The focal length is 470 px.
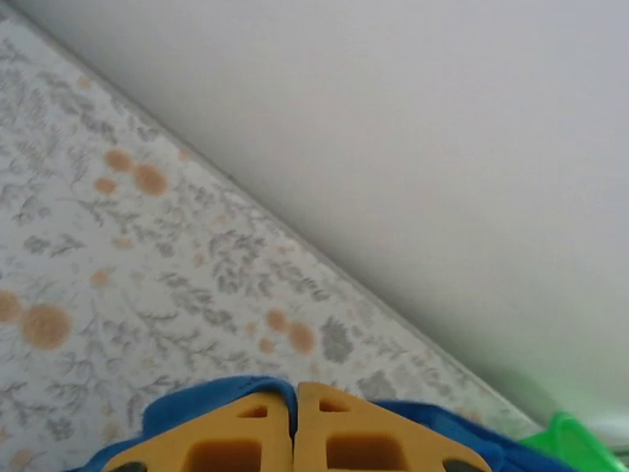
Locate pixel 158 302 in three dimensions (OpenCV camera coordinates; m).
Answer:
(-0.161, 0.069, 0.476)

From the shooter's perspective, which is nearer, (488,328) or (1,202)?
(1,202)

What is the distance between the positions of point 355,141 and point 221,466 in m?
0.516

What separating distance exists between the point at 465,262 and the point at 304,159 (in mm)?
263

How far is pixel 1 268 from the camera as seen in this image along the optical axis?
1.276 feet

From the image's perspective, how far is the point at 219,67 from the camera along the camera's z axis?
53.6 centimetres

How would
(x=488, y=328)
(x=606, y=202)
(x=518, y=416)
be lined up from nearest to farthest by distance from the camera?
(x=606, y=202) < (x=488, y=328) < (x=518, y=416)

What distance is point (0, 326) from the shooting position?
14.59 inches

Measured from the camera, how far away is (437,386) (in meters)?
0.727

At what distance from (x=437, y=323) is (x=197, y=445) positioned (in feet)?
2.416

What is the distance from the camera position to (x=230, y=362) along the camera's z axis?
1.653ft

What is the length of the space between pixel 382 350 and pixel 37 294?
45.2 cm

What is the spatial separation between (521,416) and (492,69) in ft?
2.126

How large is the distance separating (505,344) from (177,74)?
0.630m

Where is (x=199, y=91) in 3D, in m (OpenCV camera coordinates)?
(-0.141, -0.176, 0.563)

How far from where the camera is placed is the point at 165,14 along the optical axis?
1.659 feet

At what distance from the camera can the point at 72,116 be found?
49.6cm

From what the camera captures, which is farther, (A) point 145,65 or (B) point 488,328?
(B) point 488,328

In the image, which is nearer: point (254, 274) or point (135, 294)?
point (135, 294)

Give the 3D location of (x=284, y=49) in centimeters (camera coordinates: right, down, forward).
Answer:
(-3.3, -20.1, 50.3)

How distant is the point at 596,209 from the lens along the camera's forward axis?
0.551 meters

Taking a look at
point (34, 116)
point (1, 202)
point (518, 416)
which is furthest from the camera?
point (518, 416)

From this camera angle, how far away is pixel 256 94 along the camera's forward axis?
0.549 metres
